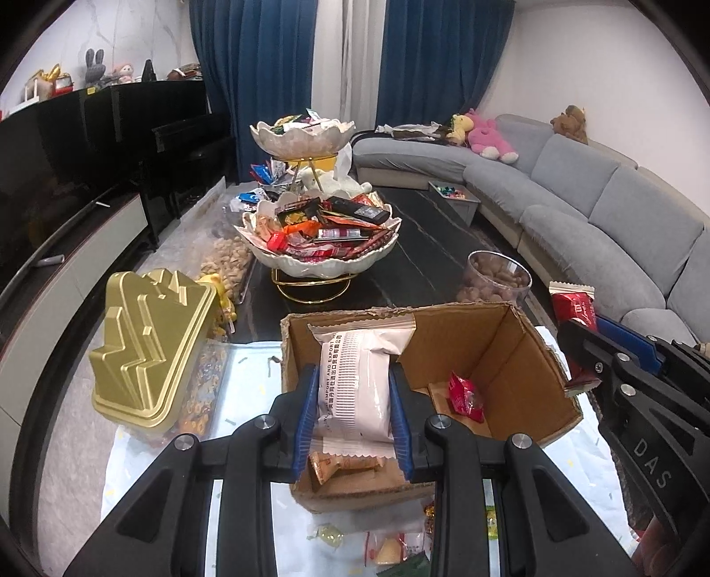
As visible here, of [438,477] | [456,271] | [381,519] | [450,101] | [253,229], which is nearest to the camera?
[438,477]

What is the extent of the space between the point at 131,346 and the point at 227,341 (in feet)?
0.587

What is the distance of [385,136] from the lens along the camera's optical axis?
5.778 feet

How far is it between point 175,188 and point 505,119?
286.5cm

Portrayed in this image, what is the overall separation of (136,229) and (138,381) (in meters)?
1.425

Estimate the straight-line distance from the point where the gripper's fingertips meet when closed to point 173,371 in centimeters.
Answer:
20.0

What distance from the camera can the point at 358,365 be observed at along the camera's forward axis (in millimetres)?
106

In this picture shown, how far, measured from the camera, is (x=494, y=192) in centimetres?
127.2

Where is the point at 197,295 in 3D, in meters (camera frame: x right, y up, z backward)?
(-0.188, 0.008, -0.295)

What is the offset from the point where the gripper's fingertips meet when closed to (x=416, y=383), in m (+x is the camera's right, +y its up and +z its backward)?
(0.081, -0.067, -0.191)

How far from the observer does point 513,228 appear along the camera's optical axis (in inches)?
46.28

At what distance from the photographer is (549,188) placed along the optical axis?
1.374m

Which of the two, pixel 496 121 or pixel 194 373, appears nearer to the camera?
pixel 194 373

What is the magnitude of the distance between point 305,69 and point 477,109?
65.31 inches

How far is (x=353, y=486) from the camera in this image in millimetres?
240

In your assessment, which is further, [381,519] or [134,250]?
[134,250]

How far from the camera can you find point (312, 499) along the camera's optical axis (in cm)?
12.1

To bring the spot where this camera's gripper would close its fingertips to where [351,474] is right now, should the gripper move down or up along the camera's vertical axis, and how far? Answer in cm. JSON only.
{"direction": "down", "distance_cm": 15.0}

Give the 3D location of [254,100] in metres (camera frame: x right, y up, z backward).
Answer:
(-0.836, 1.723, -1.768)

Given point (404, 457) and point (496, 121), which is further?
point (496, 121)

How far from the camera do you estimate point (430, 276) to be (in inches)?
21.19

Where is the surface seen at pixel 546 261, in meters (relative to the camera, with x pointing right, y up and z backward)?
(0.838, 0.172, -0.947)

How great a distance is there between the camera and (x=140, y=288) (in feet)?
0.706

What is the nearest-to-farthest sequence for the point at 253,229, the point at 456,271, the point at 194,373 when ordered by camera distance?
the point at 194,373
the point at 253,229
the point at 456,271

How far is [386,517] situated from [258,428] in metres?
0.245

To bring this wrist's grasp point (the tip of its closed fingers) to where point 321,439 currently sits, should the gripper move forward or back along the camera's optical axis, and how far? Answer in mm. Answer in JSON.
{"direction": "back", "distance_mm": 30}

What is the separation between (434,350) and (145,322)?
0.301m
